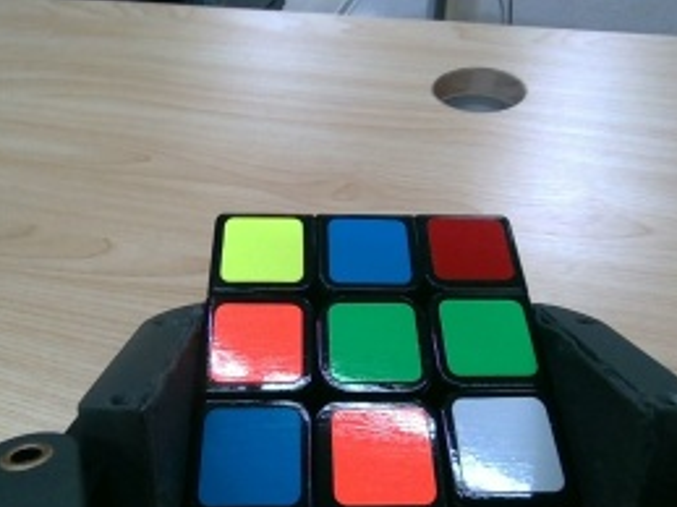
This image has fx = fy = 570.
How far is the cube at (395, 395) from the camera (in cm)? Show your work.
Real size: about 5.2 cm
Edges: (202, 395), (550, 395)
Size in pixels = 550 - 202 = 348 px
Distance from the camera = focal length * real size / size in pixels = 570 * 5.2 / 348 = 8.5 cm
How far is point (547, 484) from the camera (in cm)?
7.8
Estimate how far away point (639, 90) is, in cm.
29.8
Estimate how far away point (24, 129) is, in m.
0.316
